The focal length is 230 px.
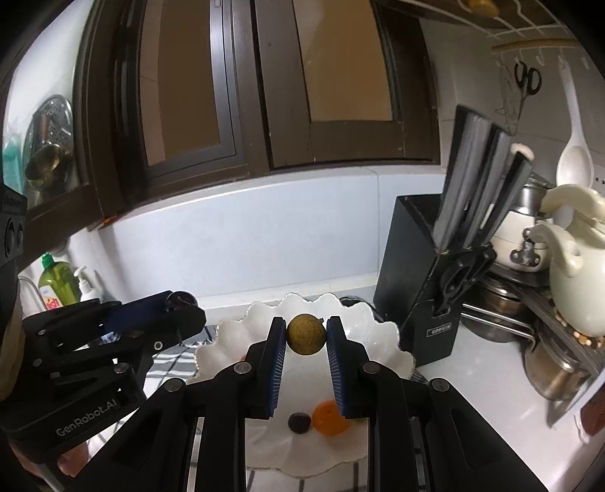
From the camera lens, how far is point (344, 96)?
359 mm

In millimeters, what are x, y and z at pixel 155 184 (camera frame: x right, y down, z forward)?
(-353, -179, 445)

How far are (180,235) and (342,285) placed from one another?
31.0cm

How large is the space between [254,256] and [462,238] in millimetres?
322

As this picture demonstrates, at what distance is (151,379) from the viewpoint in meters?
0.31

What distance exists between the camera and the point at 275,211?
37.0cm

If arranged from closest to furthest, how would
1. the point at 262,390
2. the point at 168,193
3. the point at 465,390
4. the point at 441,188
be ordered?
the point at 262,390, the point at 465,390, the point at 441,188, the point at 168,193

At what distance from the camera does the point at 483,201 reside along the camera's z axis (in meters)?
0.16

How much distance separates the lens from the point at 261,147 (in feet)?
1.24

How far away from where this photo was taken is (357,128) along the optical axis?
14.90 inches

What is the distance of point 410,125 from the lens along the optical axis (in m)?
0.38

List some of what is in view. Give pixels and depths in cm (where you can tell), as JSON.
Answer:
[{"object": "small dark berry-like fruit", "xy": [299, 422], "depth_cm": 22.4}, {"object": "green dish soap bottle", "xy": [57, 284]}, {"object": "small orange round fruit", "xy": [331, 418], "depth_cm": 21.5}, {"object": "black knife block", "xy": [420, 273], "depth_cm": 23.2}]

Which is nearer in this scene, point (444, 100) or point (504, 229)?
point (504, 229)

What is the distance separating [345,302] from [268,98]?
38.8cm

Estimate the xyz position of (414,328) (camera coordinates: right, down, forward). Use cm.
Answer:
(14.0, 8.6, 26.8)

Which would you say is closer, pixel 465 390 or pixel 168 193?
pixel 465 390

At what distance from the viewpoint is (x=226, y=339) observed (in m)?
0.33

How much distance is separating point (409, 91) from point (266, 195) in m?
0.36
